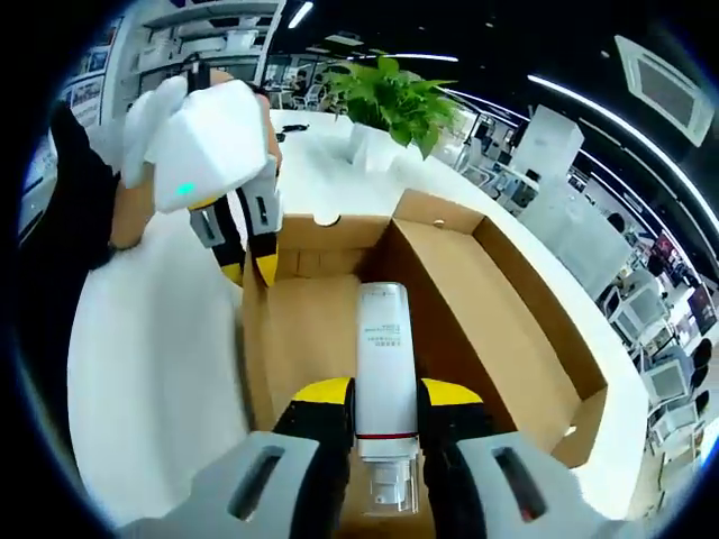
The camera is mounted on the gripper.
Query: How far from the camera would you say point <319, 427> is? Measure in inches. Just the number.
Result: 2.7
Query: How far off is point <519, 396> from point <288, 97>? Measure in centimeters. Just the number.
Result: 526.1
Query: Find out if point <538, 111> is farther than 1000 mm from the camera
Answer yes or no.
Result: Yes.
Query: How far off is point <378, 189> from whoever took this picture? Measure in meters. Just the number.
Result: 0.554
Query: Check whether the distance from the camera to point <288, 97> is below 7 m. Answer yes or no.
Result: Yes.
